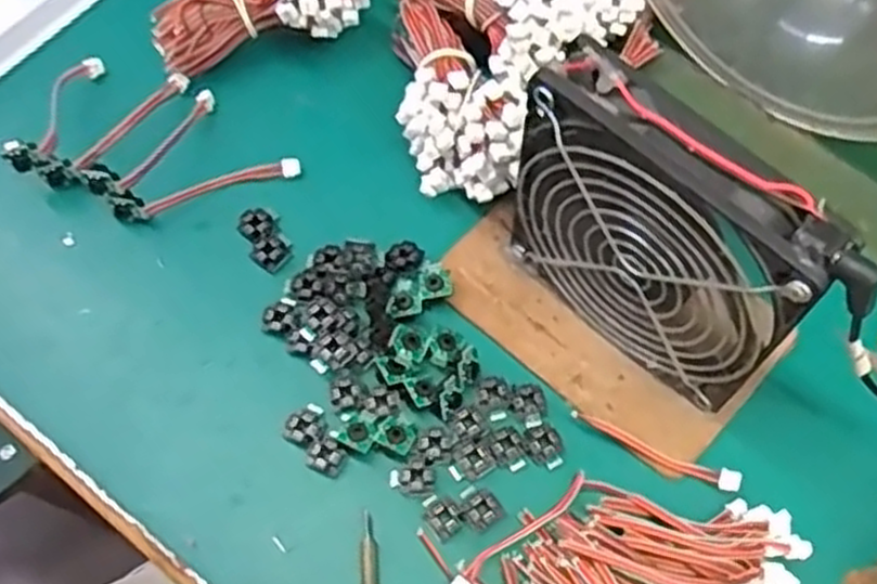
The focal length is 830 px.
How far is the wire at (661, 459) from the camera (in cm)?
35.1
